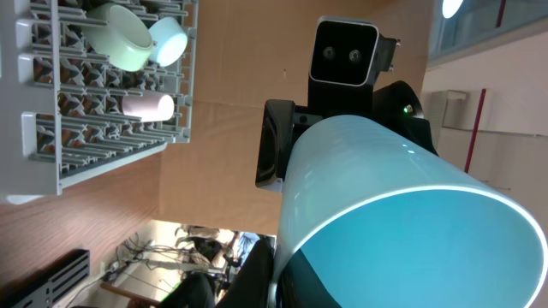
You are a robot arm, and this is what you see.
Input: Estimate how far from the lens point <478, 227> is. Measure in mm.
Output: 97 millimeters
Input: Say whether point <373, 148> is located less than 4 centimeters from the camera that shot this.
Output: no
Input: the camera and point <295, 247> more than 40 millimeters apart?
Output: yes
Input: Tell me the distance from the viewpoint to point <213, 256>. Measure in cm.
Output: 270.3 centimeters
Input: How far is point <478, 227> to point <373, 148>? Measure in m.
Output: 0.049 meters
